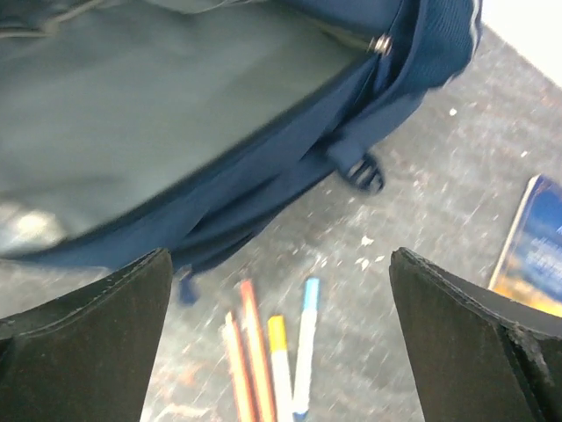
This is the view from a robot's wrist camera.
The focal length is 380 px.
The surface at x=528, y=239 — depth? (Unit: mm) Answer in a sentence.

The camera is 407 millimetres from the surface at x=528, y=239.

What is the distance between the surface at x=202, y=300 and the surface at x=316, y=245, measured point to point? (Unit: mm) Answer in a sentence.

I get 124 millimetres.

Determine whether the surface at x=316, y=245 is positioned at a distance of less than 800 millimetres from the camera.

Yep.

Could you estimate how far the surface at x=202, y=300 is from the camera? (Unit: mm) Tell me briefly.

Maybe 359 millimetres.

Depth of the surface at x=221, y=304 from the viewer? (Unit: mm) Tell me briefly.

359 millimetres, roughly.

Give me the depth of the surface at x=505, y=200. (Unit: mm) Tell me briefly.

427 millimetres, roughly.

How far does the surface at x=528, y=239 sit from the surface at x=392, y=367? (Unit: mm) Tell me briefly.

About 208 millimetres, straight-line.

